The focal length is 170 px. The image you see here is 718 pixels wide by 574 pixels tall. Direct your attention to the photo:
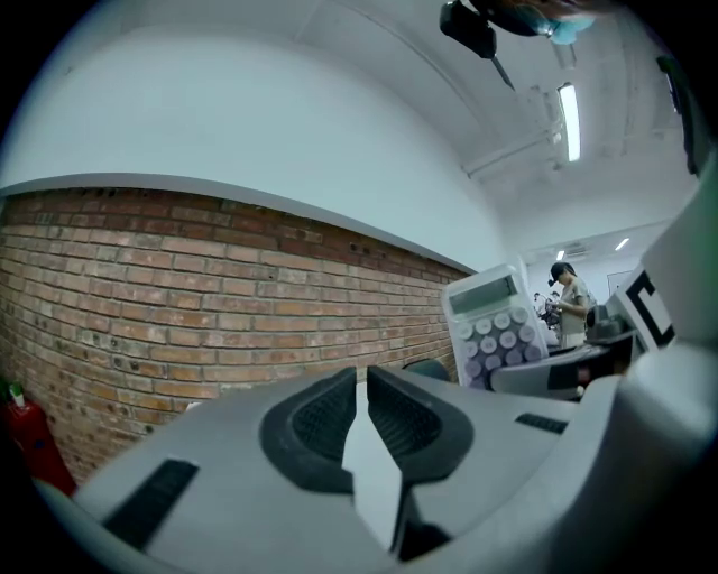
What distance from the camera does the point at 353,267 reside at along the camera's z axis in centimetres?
74.8

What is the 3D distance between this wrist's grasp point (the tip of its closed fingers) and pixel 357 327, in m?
0.625

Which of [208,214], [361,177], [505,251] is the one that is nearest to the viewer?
[208,214]

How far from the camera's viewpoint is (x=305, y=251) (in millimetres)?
631

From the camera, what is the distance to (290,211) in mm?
549

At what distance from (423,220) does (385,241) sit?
0.933ft

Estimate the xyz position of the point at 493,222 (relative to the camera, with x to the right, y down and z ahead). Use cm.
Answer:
(200.9, -96.2, 206.8)

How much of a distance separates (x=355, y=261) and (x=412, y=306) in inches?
17.15

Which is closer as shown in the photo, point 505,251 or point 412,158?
point 412,158

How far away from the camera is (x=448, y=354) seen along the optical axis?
1123mm

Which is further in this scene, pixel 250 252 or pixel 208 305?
pixel 250 252

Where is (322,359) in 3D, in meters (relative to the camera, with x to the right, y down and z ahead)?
(-0.142, 0.282, 0.616)

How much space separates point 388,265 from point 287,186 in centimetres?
59.2

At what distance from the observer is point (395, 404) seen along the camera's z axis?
7.8 centimetres

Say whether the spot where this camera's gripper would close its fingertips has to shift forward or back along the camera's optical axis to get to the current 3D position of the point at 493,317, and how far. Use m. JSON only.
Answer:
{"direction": "forward", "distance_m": 0.034}

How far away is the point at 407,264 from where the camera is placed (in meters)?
0.963

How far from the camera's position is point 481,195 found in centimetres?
196.6

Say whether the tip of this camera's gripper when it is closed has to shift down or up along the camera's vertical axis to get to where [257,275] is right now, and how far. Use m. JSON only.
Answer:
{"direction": "up", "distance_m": 0.091}

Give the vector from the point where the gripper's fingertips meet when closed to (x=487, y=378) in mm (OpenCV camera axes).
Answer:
(122, 40, 25)

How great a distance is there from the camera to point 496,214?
95.07 inches

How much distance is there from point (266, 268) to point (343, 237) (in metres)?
0.356

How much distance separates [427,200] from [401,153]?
34.0cm

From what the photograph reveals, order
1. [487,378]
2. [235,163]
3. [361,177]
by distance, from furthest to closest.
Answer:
[361,177] → [235,163] → [487,378]

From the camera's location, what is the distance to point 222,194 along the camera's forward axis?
0.412 meters

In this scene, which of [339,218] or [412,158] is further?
[412,158]

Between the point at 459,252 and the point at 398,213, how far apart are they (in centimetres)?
65.2

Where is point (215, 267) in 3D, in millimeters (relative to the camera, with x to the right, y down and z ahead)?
(-463, -61, 450)
